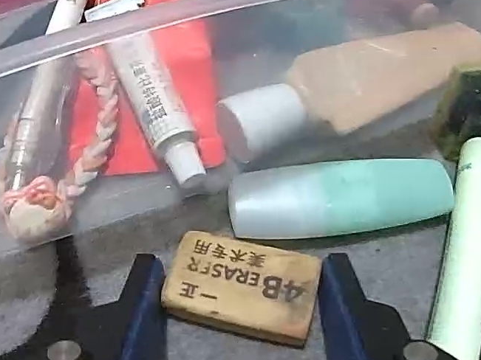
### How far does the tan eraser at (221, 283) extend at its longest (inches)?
1.5 in.

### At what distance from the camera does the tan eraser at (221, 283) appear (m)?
0.116 m.

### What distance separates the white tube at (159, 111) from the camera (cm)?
10.5 cm.

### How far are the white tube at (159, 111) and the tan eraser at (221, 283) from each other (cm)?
4.8 cm.

